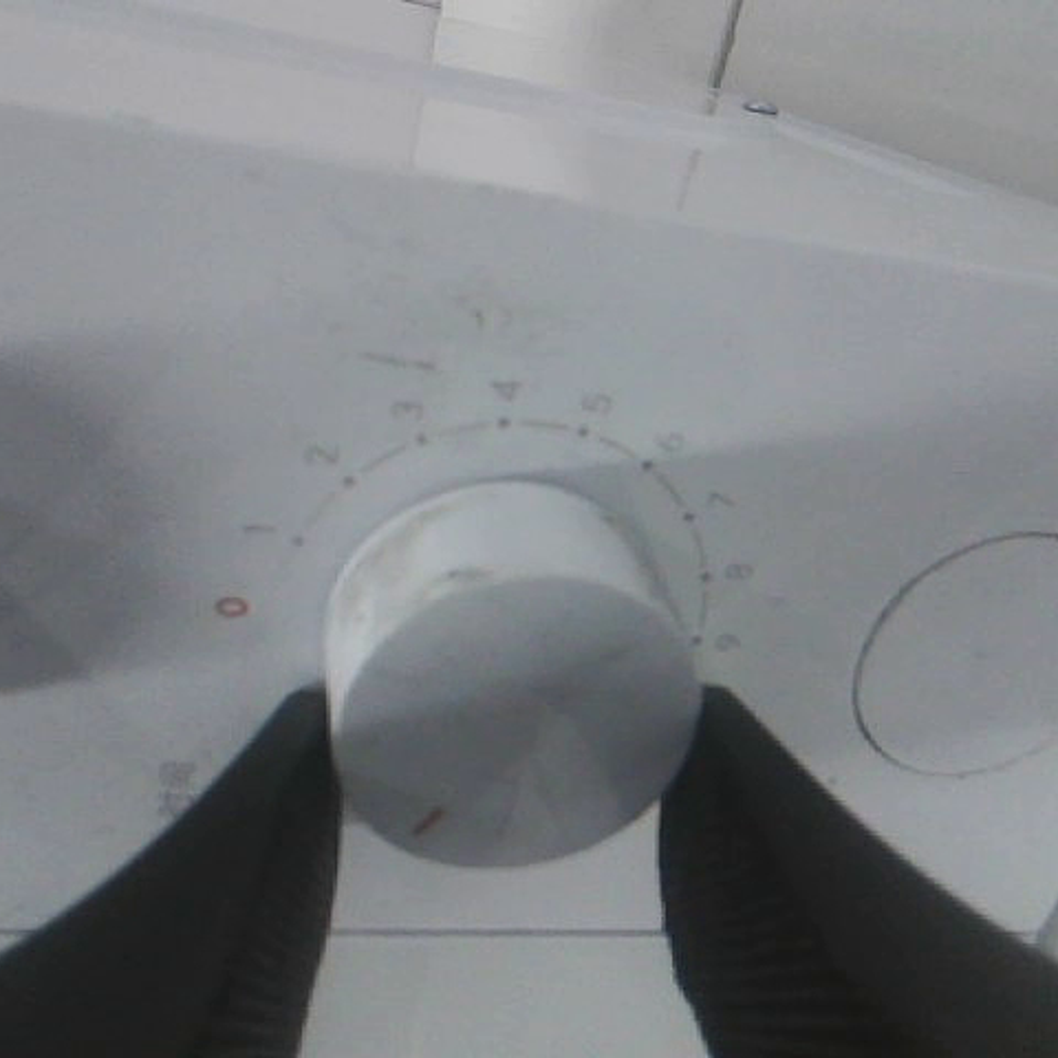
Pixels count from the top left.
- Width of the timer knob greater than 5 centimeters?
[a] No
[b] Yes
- a
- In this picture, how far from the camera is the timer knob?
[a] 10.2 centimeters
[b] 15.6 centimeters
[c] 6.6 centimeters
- a
